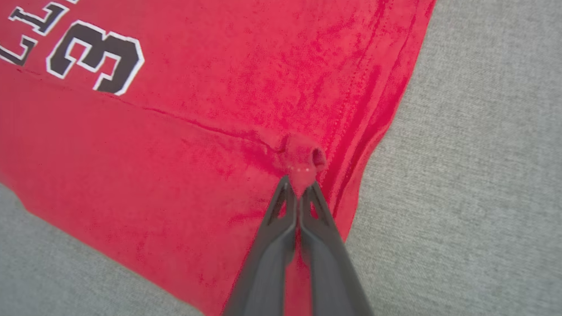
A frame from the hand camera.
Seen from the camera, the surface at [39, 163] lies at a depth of 16.3 cm.
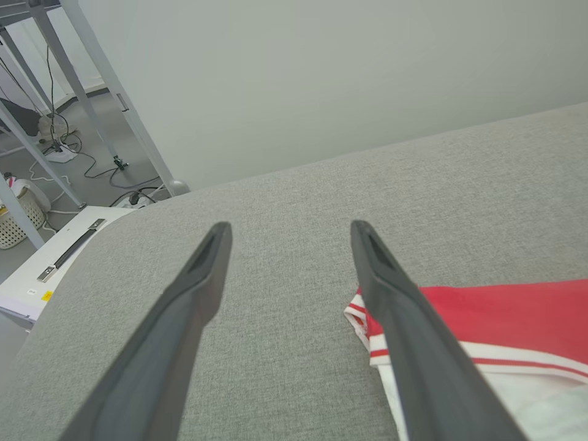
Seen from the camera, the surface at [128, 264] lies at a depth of 31.6 cm.
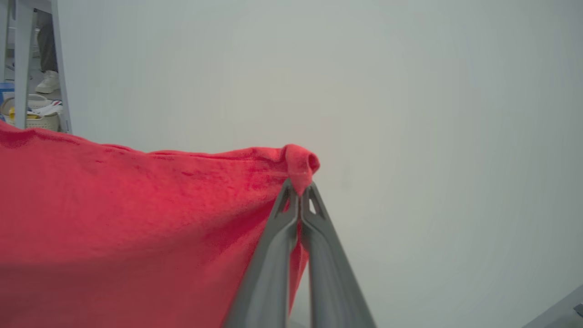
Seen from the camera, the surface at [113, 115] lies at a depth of 42.6 cm.
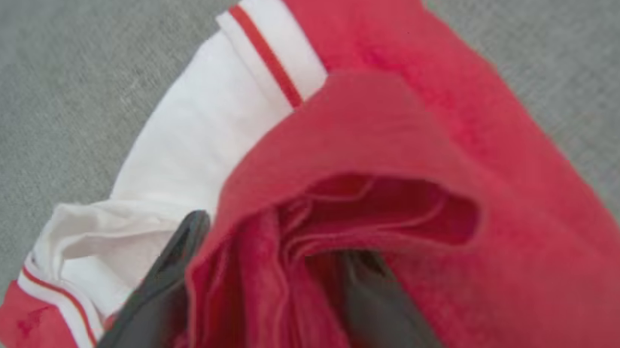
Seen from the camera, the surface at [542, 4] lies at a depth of 11.3 cm.
